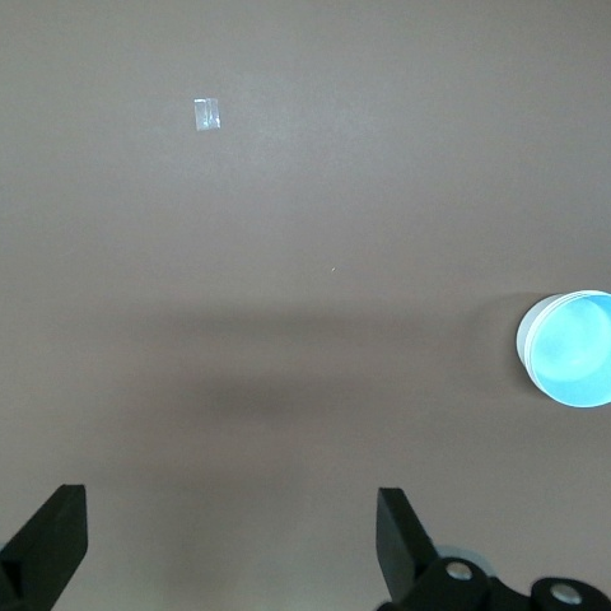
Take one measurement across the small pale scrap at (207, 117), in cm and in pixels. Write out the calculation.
True size ≈ 3.2 cm
Edges: (206, 99), (208, 130)
Size in the image = √((208 - 206)² + (130 - 99)²) = 31 px
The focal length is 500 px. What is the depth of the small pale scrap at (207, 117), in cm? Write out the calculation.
Distance from the camera = focal length × true size / size in the image = 500 × 3.2 / 31 = 51.6 cm
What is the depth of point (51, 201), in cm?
53.1
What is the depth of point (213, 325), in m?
0.556
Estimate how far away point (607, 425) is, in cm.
57.2
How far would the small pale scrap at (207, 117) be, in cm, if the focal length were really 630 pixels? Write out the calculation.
Distance from the camera = focal length × true size / size in the image = 630 × 3.2 / 31 = 65.0 cm
